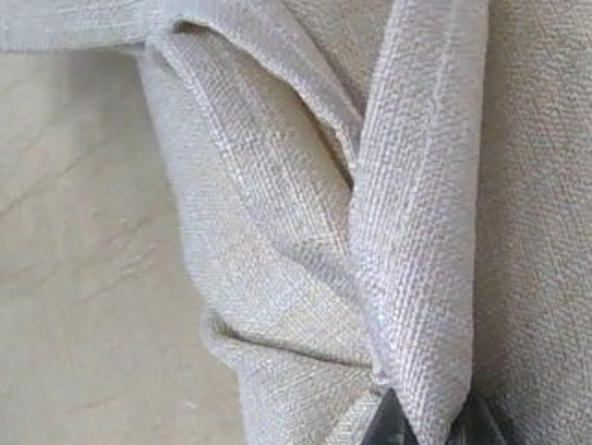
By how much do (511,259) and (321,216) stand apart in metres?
0.034

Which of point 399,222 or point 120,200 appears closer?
point 399,222

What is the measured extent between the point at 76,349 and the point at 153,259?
49mm

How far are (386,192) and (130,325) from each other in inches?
5.40

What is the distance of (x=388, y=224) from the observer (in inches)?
4.74

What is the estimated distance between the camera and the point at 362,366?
0.485 ft

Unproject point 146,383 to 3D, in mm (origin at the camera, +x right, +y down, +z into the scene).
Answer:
(-41, 45, 231)

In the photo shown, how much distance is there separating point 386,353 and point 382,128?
0.035 metres

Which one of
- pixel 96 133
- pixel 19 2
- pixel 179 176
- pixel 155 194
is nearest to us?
pixel 179 176

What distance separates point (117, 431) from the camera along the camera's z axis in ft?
0.791

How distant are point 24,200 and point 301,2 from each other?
6.43 inches

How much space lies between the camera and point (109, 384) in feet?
0.806

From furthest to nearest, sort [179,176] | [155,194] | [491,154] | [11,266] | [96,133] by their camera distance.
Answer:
[11,266] > [96,133] > [155,194] > [179,176] > [491,154]

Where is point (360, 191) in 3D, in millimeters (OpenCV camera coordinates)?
(10, -5, 125)

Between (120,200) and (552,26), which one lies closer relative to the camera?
(552,26)

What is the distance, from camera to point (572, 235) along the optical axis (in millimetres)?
126

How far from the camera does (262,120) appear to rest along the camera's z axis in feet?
0.505

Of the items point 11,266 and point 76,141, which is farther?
point 11,266

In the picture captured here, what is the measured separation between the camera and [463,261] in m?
0.120

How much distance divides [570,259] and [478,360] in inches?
0.93

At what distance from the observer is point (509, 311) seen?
5.17 inches

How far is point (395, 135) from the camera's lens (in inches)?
4.93

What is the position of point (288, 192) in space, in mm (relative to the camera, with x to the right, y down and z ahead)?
(-1, -5, 148)
